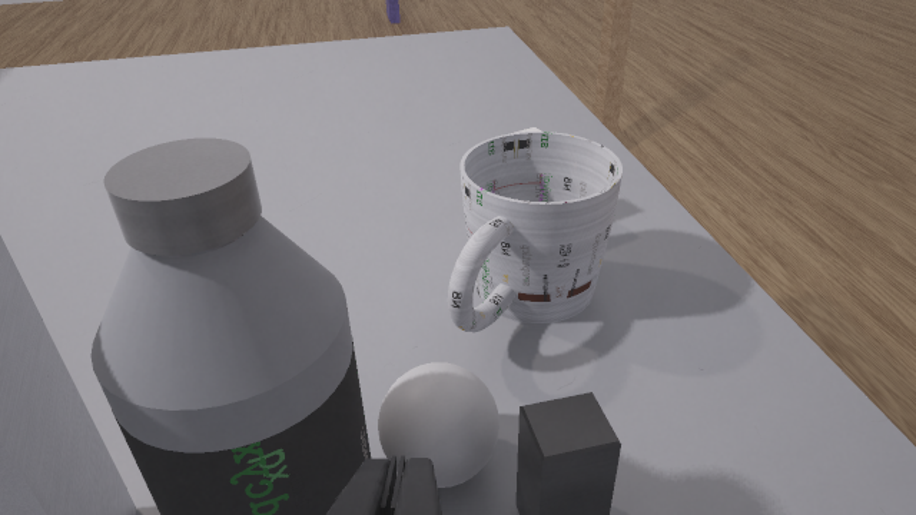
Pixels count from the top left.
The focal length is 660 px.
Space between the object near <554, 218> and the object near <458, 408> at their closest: 2.4 cm
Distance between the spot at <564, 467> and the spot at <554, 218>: 11.2 cm
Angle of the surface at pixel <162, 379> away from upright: 33 degrees
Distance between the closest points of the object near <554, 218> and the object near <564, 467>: 6.3 cm
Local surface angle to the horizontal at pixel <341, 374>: 89 degrees
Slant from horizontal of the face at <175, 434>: 90 degrees
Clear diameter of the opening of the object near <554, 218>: 6.8 cm
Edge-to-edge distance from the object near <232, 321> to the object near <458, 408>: 0.7 cm
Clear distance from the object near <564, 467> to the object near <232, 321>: 4.7 cm
